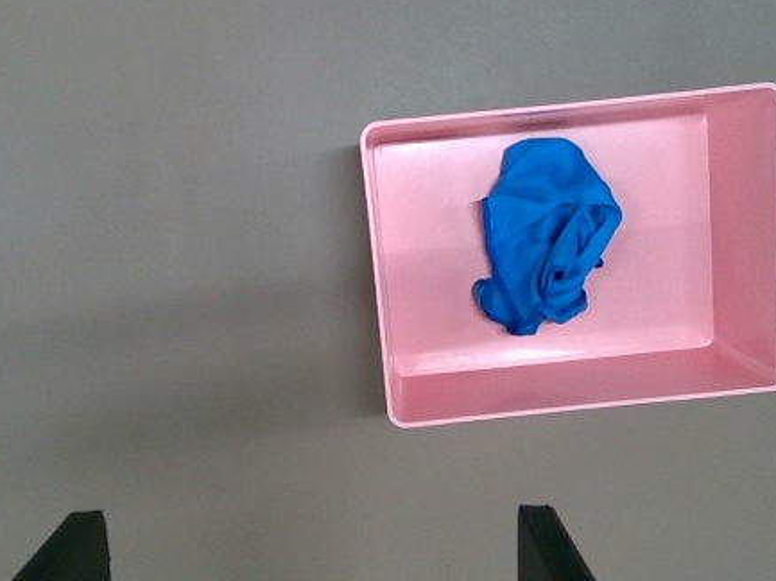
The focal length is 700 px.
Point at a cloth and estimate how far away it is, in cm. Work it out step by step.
Location: (552, 216)
Edge pixels: (506, 327), (577, 147)
Apparent span = √((577 − 506)² + (327 − 147)²) = 193 px
True span ≈ 16.8 cm
Distance from the camera = focal length × true span ÷ apparent span = 700 × 16.8 ÷ 193 = 60.9 cm
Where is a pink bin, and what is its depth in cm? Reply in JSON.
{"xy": [687, 318], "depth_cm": 63.8}
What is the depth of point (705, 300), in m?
0.635
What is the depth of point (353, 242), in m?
0.631
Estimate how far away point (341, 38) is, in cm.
60.5
